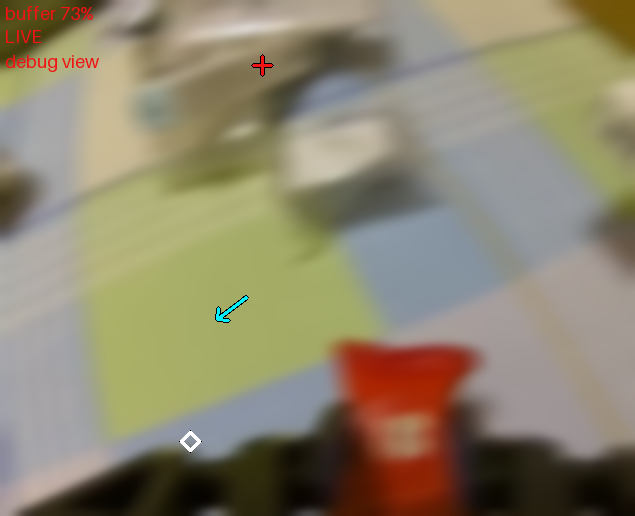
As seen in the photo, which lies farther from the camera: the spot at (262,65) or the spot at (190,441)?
The spot at (262,65)

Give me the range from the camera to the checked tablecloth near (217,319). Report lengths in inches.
10.1 in

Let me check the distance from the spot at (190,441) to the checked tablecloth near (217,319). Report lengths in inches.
2.5 in

